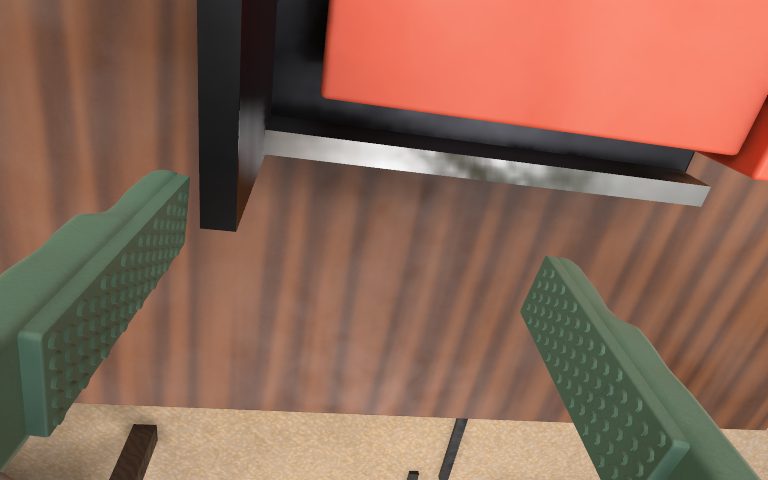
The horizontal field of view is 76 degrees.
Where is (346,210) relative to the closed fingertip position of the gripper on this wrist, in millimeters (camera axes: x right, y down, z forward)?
(-15, -18, 105)

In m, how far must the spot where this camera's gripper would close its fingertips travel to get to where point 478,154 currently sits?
0.088

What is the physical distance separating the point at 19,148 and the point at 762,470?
2.287m

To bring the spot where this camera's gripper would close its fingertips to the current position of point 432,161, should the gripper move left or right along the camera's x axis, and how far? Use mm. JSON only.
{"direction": "right", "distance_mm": 25}

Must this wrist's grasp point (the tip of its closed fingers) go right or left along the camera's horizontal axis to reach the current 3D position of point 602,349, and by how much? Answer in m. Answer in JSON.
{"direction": "right", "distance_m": 0.054}

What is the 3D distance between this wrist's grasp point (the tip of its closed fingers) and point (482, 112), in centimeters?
5.9

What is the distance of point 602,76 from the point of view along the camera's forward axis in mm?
158

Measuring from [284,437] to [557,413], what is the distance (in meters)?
1.246

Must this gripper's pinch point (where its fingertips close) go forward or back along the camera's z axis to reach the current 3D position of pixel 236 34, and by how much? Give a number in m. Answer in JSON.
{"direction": "back", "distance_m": 0.029}

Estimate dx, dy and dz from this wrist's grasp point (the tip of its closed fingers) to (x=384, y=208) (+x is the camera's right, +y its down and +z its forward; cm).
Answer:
(0.5, -1.9, 10.7)

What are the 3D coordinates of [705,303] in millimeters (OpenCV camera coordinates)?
(199, 39, 304)

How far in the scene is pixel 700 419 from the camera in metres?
0.094

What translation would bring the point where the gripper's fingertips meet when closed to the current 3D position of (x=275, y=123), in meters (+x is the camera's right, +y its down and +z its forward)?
(-0.040, -0.051, 0.057)

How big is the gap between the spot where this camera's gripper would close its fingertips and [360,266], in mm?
122

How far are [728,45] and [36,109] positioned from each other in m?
0.268

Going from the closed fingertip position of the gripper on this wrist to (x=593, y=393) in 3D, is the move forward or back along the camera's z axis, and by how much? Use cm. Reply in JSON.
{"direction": "back", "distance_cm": 3.3}

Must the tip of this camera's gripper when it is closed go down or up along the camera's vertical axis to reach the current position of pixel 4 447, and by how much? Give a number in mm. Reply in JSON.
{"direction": "down", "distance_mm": 29}

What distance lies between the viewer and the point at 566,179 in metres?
0.216

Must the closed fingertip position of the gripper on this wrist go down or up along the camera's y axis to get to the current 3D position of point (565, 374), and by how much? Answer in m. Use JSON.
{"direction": "down", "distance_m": 0.031}

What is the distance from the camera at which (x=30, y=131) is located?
0.717 ft
